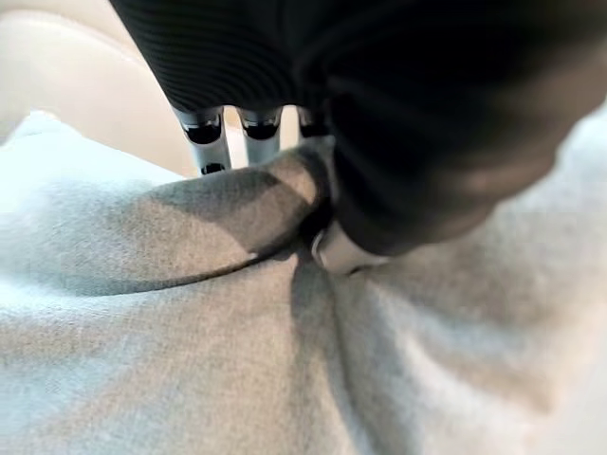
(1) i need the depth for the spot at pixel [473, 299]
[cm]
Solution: roughly 10.7 cm
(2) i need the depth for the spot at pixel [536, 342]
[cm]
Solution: roughly 10.3 cm
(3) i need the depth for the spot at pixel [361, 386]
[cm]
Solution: roughly 10.9 cm
